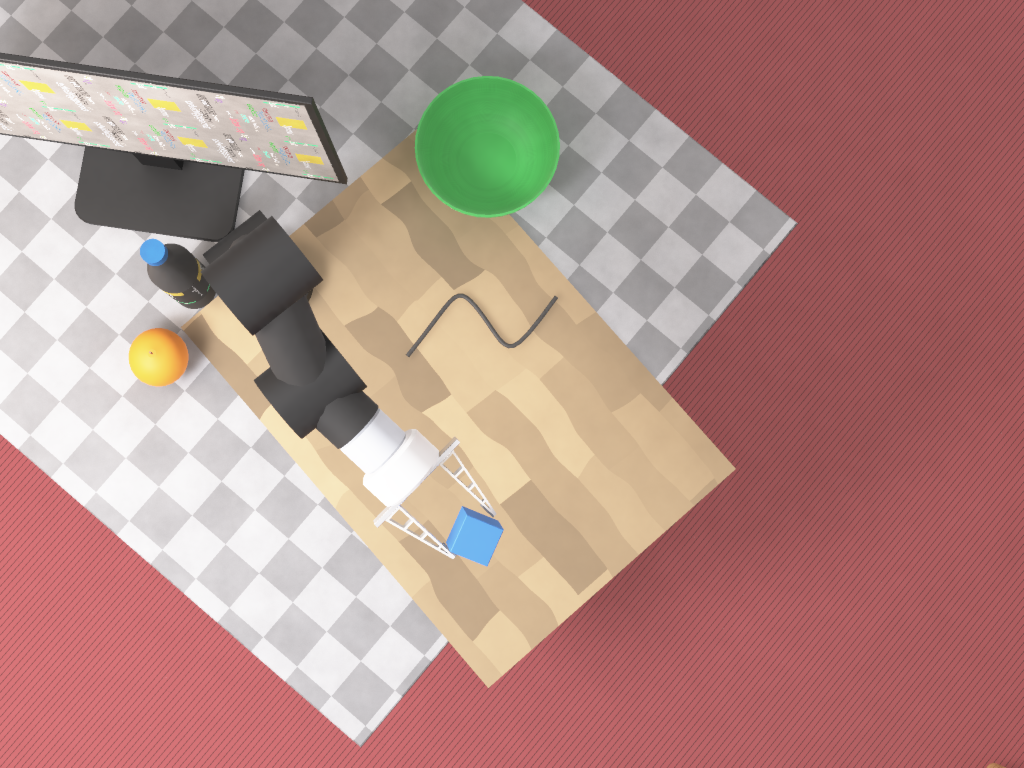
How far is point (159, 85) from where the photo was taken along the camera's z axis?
153.4 cm

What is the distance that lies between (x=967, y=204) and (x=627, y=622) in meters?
0.966

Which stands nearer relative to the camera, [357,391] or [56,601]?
[357,391]

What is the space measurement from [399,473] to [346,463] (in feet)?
1.336

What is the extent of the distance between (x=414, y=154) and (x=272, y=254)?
0.614 m

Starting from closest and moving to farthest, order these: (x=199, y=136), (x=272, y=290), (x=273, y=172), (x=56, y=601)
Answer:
(x=272, y=290), (x=199, y=136), (x=273, y=172), (x=56, y=601)

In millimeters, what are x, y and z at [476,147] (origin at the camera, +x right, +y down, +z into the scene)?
(-49, -324, 1955)

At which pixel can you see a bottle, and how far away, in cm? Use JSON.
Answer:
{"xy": [177, 273], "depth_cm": 177.0}

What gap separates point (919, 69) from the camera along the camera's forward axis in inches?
102.29

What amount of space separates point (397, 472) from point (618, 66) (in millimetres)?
1315

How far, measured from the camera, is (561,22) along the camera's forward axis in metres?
2.608

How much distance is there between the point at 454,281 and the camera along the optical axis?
6.353ft

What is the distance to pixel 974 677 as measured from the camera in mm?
2467

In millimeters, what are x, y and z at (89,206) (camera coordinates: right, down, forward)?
(-574, -241, 1940)

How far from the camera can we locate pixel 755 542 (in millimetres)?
2495

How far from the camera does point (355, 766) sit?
2.448 metres

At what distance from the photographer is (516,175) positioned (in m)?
1.949

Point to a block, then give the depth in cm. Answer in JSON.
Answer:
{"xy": [474, 536], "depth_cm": 155.3}

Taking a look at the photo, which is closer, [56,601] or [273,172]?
[273,172]
